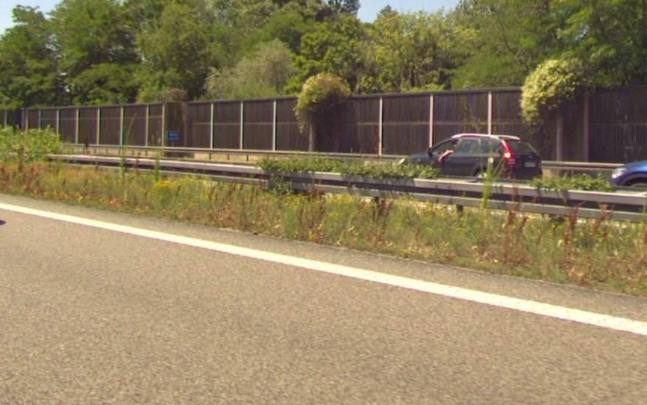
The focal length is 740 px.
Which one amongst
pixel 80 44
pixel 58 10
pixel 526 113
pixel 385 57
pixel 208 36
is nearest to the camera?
pixel 526 113

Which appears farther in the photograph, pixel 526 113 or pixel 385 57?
pixel 385 57

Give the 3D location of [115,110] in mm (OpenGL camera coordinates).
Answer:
(-16365, 7230, -61662)

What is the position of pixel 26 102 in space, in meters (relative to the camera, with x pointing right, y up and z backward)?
(-29.21, 9.90, -78.28)

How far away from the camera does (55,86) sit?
74426mm

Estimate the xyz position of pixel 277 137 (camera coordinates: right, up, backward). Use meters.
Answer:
(-2.64, 3.78, -45.21)

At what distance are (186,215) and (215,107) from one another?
39.7 m

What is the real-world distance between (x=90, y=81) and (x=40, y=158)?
48.7m

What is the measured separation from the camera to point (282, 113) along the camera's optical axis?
147ft

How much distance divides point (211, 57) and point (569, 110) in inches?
1474

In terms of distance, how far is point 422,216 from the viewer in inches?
455

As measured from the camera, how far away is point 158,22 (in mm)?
73007

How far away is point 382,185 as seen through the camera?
10.8 metres

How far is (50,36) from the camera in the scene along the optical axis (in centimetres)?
7463

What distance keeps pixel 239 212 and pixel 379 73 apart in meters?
37.0

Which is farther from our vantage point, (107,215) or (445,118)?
(445,118)

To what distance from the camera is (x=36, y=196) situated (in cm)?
1615

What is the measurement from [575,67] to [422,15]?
19293 millimetres

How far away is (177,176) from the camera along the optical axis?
47.6ft

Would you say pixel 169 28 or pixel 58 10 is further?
pixel 58 10

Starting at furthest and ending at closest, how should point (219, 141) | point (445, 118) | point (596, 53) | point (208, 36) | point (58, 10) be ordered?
1. point (58, 10)
2. point (208, 36)
3. point (219, 141)
4. point (445, 118)
5. point (596, 53)

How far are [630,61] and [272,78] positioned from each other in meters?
31.6

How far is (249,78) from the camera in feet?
180
